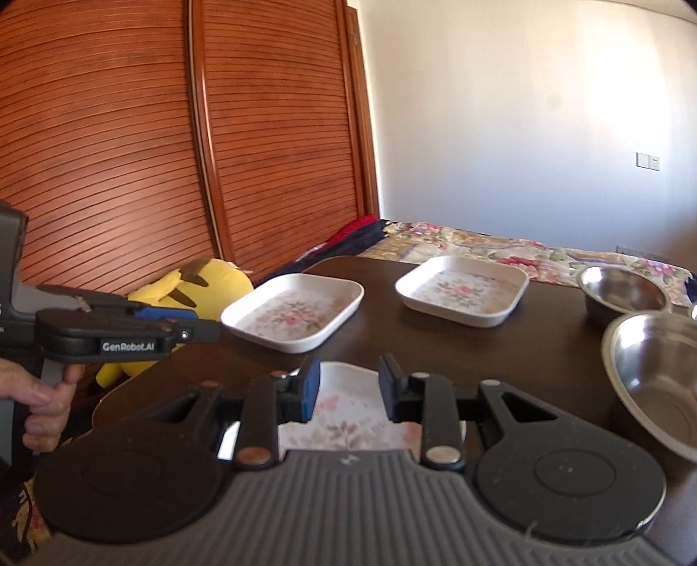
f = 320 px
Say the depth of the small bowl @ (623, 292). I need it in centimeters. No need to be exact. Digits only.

29

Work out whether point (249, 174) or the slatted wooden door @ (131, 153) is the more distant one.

point (249, 174)

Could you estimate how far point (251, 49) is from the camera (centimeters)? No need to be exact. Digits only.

79

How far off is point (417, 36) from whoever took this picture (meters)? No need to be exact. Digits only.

1.71

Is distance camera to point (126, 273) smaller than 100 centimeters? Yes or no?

yes

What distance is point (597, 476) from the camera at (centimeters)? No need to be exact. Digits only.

4

